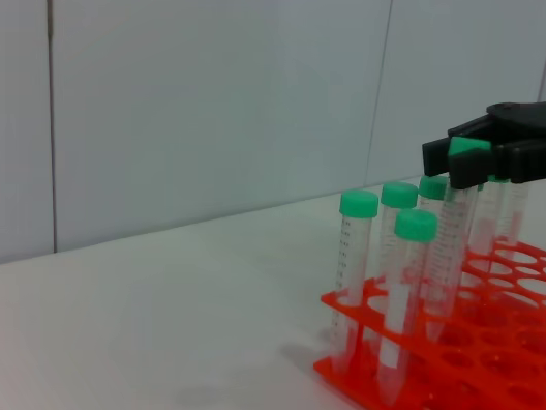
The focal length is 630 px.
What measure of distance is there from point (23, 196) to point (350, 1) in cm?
37.6

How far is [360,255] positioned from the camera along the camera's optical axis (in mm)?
350

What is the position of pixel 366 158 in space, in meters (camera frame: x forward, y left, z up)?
(0.752, -0.111, 0.055)

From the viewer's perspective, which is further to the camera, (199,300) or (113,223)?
(113,223)

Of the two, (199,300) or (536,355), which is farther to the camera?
(199,300)

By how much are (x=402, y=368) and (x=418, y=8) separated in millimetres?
502

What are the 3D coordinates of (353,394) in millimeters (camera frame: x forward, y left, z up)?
(361, -45, -108)

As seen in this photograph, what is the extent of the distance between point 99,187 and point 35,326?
151 mm

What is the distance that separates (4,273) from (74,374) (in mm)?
146

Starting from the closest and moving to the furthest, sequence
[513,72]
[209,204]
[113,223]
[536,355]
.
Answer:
[536,355], [113,223], [209,204], [513,72]

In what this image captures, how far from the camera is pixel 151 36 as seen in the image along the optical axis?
1.678 ft

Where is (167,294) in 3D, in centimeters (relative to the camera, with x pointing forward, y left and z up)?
(46.4, 7.8, -6.6)

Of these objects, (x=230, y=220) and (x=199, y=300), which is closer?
(x=199, y=300)

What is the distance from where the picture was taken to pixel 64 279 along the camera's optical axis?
1.541ft

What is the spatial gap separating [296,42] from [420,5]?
0.193 m

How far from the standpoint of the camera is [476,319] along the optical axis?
364 millimetres

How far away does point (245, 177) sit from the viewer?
0.631 meters

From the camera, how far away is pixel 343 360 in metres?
0.374

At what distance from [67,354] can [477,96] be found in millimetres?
669

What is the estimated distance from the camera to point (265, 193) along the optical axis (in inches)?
25.90

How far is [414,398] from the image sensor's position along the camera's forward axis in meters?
0.354

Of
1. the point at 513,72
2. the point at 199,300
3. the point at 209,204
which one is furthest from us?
the point at 513,72

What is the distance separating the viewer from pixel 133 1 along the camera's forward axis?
1.615 ft
